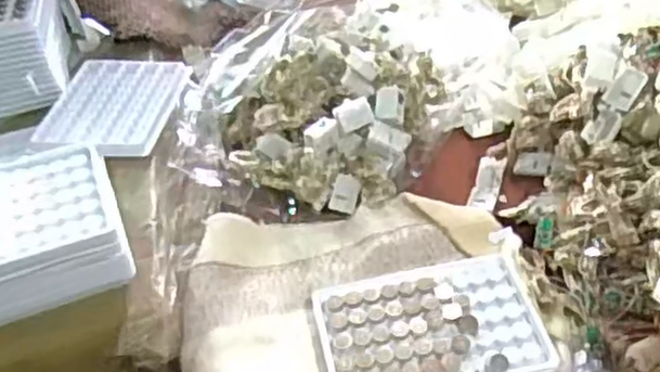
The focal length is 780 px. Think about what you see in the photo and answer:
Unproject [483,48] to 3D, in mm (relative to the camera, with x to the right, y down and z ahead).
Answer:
(144, -127, 725)

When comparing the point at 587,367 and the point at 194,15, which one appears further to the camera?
the point at 194,15

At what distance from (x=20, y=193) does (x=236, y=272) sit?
5.59 inches

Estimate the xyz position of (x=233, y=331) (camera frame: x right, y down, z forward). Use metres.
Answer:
(-0.060, 0.092, 0.491)

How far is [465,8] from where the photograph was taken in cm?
76.3

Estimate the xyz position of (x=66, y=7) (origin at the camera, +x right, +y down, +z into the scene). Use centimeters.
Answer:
(-23.2, -15.7, 72.1)

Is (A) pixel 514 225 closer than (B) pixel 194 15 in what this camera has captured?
Yes

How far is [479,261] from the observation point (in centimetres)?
50.2

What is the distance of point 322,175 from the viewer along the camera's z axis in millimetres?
561

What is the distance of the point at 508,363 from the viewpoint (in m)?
0.434

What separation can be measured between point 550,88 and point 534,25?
148 mm

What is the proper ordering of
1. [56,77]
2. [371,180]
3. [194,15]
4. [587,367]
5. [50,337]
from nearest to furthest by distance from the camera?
[587,367]
[50,337]
[371,180]
[56,77]
[194,15]

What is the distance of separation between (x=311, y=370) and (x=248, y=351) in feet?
0.141

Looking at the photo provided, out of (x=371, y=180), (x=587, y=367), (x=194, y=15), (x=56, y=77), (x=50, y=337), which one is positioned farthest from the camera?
(x=194, y=15)

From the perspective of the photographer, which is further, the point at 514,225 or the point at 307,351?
the point at 514,225

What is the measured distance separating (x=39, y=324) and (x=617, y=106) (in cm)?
39.2

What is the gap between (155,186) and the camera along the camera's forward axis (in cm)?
56.8

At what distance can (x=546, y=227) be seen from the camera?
484 millimetres

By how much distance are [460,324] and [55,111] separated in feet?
1.191

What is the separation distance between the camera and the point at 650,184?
0.460m

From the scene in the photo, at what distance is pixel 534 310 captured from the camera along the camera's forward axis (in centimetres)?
46.1

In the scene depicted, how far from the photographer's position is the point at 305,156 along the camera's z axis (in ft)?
1.798

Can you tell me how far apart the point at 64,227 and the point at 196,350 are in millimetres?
109
